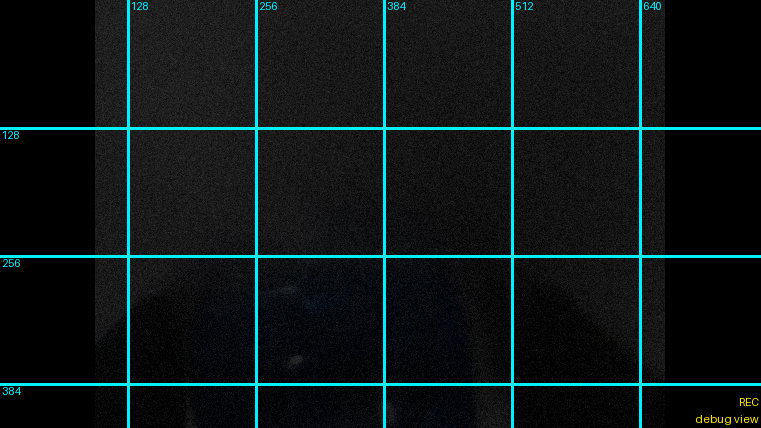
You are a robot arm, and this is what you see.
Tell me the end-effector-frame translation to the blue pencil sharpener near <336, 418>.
Left 1 mm, down 2 mm, back 19 mm

